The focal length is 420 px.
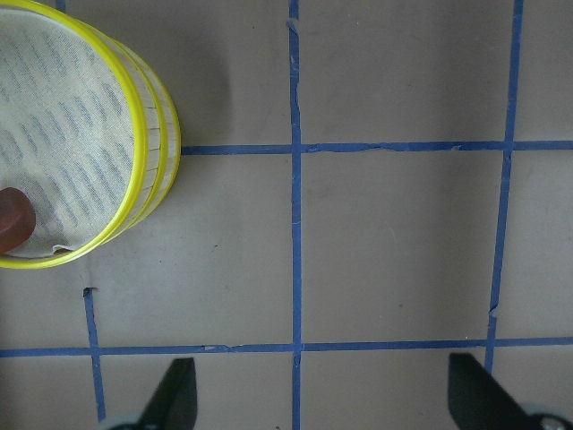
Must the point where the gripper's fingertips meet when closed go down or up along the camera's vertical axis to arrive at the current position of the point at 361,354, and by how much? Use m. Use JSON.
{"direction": "down", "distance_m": 0.112}

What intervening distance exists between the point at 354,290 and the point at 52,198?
331mm

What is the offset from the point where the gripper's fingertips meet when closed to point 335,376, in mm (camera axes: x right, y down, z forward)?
(46, 142, 353)

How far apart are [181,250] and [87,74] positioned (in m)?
0.209

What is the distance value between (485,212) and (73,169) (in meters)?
0.433

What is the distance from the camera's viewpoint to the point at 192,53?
0.439 meters

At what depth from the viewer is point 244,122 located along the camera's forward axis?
45.3 centimetres

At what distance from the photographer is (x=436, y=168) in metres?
0.466

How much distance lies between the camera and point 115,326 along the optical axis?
498 mm

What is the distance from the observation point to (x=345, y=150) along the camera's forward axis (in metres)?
0.460

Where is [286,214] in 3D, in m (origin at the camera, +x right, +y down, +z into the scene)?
(-0.003, -0.001, 0.474)

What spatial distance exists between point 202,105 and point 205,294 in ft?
0.708

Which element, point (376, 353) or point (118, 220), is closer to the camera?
point (118, 220)

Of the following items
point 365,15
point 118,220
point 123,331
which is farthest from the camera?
point 123,331

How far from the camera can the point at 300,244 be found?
48.1cm

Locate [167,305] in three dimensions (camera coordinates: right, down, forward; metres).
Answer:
(-0.143, 0.107, 0.493)

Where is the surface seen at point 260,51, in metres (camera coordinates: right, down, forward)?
(-0.030, -0.173, 0.440)

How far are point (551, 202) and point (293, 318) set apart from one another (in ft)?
1.070

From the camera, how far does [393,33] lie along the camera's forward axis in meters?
0.438

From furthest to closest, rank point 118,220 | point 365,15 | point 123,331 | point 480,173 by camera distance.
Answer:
point 123,331
point 480,173
point 365,15
point 118,220

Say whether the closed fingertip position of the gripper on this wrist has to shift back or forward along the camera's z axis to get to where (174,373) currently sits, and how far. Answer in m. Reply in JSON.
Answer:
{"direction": "back", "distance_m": 0.028}

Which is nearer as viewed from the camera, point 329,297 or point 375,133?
point 375,133

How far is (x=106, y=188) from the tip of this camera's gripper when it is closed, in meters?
0.292

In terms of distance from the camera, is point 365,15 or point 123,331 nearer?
point 365,15

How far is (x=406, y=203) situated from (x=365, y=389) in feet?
0.775

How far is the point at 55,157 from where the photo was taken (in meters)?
0.373

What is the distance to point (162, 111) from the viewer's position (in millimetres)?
396
